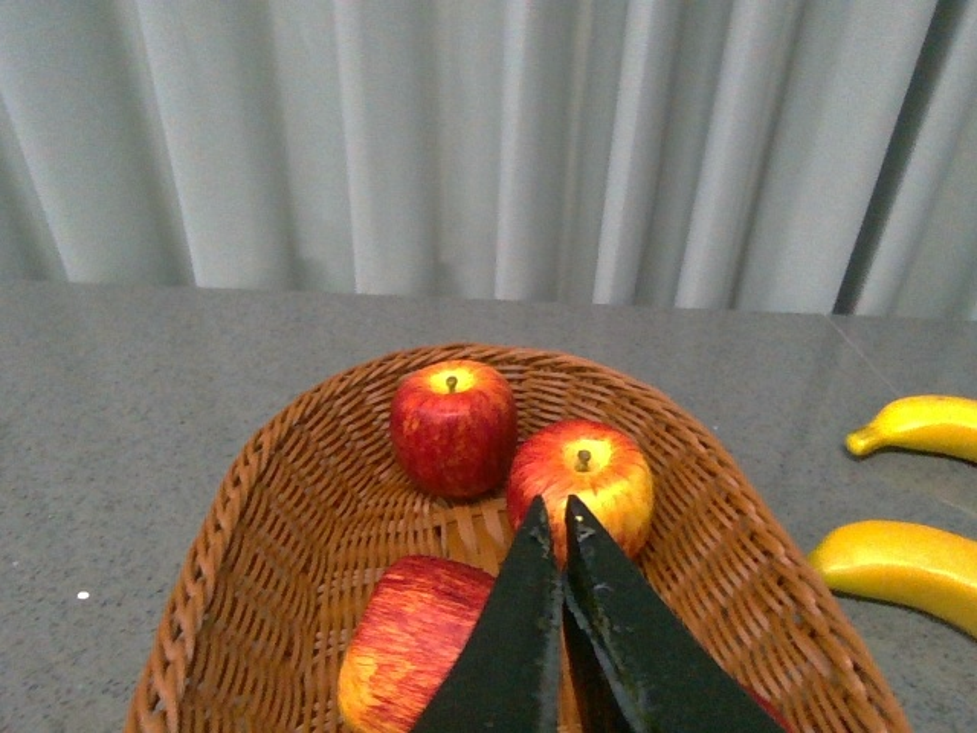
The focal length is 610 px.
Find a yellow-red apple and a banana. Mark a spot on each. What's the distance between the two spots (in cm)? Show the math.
Yellow-red apple: pixel (588, 458), depth: about 27.9 cm
Banana: pixel (918, 565), depth: about 29.0 cm
Offset in the image plane: about 17.0 cm
Depth offset = 29.0 - 27.9 = 1.1 cm
Total distance = sqrt(offset in the image plane^2 + depth offset^2) = sqrt(17.0^2 + 1.1^2) = 17.0 cm
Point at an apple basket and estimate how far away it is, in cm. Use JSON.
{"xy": [316, 510], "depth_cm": 31.8}
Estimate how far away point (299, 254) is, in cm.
65.3
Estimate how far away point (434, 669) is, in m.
0.19
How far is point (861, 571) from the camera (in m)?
0.30
